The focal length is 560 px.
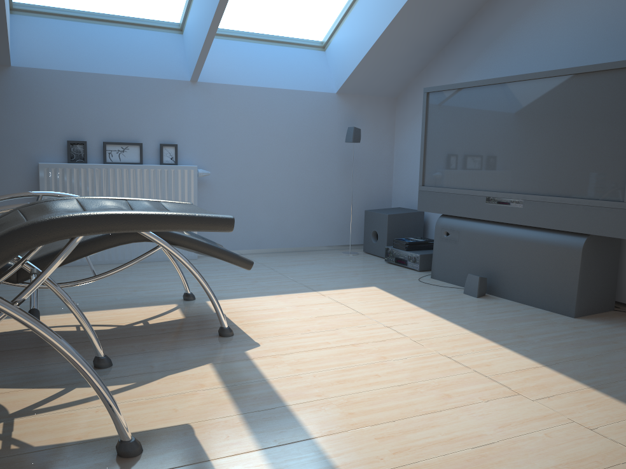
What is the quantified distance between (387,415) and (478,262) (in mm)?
2166

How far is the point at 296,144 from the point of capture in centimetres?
523

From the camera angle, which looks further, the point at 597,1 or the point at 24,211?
the point at 597,1

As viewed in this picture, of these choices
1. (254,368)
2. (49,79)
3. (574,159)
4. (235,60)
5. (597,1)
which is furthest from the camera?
(235,60)

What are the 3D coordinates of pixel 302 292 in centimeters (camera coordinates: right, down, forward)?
(-7, 39, 374)

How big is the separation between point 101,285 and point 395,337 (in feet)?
6.79

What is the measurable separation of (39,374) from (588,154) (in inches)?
118

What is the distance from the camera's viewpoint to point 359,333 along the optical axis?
2891mm

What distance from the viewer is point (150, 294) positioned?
11.7 feet

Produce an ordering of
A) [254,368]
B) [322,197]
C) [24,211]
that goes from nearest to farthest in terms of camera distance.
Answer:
[24,211], [254,368], [322,197]

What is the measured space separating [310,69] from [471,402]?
3.95 metres

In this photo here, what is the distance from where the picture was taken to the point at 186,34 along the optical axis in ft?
15.7

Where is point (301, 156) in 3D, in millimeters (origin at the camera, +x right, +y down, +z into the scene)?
(-104, -728, 5269)

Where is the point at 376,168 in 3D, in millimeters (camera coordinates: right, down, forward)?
(640, -665, 5644)

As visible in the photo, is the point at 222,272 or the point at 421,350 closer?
the point at 421,350

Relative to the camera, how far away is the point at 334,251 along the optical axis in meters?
5.41

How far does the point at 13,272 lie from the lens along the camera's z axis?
211 centimetres

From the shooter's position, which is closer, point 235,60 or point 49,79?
point 49,79

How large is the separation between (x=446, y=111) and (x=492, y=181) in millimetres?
684

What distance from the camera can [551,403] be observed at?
6.91 ft

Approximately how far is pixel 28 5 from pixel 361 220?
3.39m

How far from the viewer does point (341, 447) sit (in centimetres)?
174

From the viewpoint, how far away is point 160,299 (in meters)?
3.46
